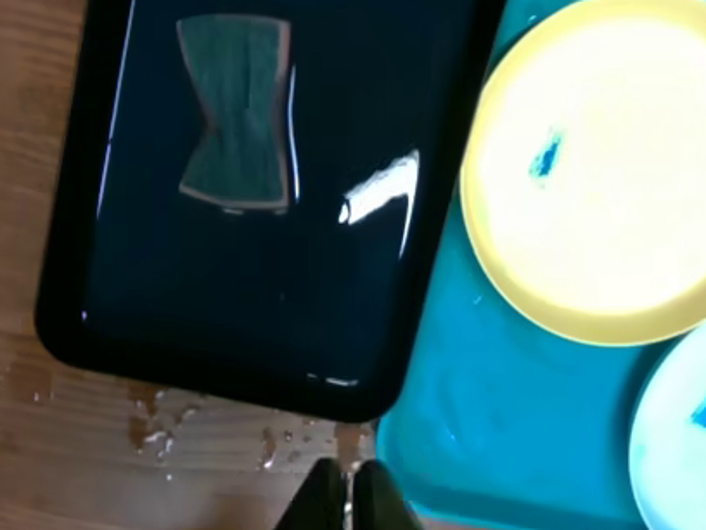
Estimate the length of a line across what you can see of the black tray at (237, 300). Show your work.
True size ≈ 19.0 cm
Edges: (65, 135), (447, 201)
Size in the image = √((447 − 65)² + (201 − 135)²) = 388 px
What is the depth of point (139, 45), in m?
0.288
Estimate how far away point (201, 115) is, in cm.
29.6
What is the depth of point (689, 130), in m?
0.312
